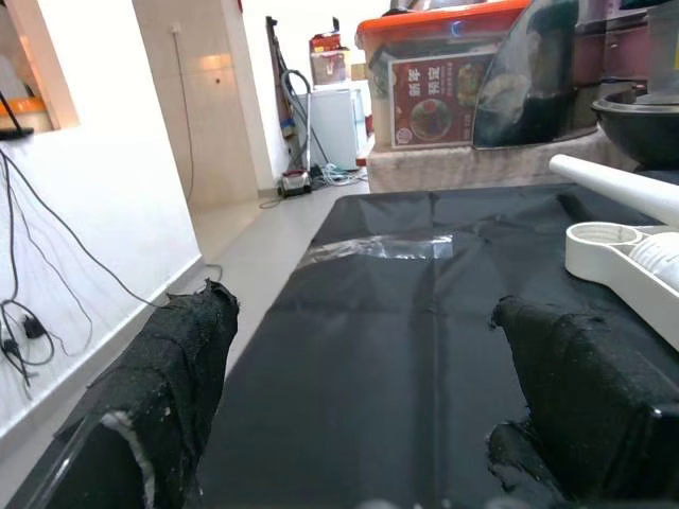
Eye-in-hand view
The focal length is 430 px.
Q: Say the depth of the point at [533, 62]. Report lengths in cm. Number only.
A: 90.2
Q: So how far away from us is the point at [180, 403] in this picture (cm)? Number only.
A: 7.0
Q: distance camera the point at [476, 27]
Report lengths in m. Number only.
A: 0.891
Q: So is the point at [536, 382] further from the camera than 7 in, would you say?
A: No
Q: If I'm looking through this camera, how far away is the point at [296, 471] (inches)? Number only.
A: 9.0
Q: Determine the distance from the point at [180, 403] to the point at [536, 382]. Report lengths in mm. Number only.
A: 67
